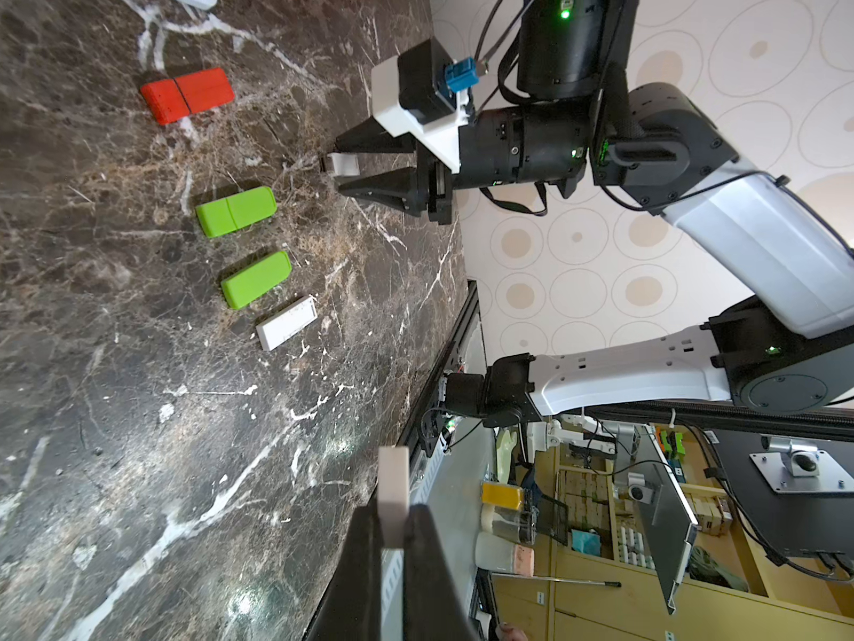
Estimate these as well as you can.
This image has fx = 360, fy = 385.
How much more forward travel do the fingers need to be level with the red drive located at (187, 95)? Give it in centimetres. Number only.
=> 16.3
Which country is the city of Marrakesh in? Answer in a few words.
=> Morocco
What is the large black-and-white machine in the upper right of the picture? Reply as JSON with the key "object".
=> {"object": "robot arm"}
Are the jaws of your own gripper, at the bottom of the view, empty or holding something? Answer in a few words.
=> Holding a pale object
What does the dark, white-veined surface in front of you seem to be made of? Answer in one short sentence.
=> It seems to be made of dark marble or a marble-look stone.
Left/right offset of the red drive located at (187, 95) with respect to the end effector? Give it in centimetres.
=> 11.0 to the left
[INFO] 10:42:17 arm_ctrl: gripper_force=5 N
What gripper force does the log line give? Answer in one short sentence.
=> The log gives a gripper force of 5 N.
